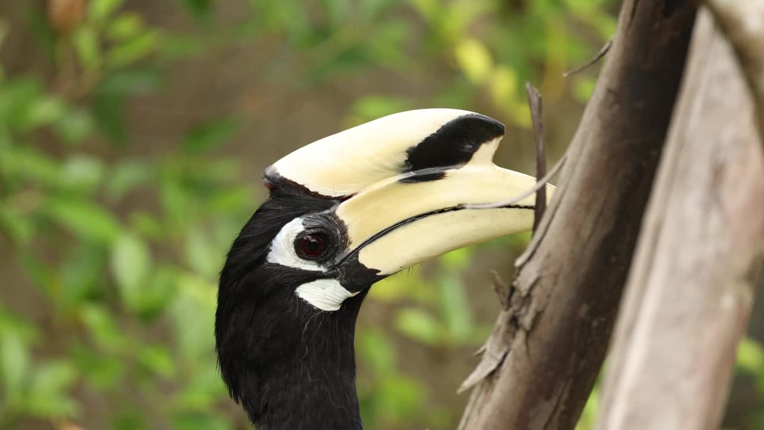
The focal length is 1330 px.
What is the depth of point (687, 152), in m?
0.608
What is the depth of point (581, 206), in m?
0.681
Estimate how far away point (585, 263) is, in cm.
68.5
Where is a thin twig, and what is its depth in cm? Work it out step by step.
Position in the image: (539, 149)
Endpoints: (529, 82), (535, 232)
Apparent size = √((535 − 529)² + (232 − 82)²) = 150 px
Actual size ≈ 8.0 cm
Distance from the camera = focal length × actual size / apparent size = 1330 × 8.0 / 150 = 70.9 cm
